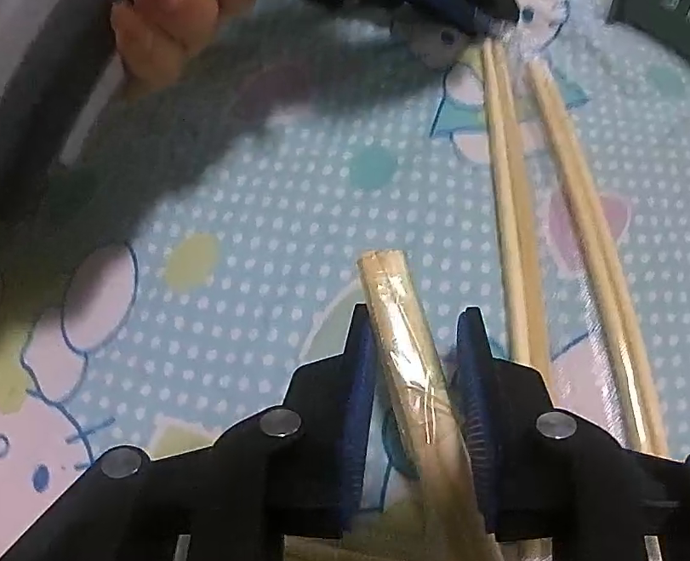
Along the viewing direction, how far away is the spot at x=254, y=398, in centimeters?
14 cm.
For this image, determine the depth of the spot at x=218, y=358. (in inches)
6 in.
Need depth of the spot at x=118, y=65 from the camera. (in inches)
5 in.
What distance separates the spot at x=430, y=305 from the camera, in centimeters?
15 cm.
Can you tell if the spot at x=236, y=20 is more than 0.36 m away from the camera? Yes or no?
No.
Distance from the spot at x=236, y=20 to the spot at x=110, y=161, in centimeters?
9 cm.
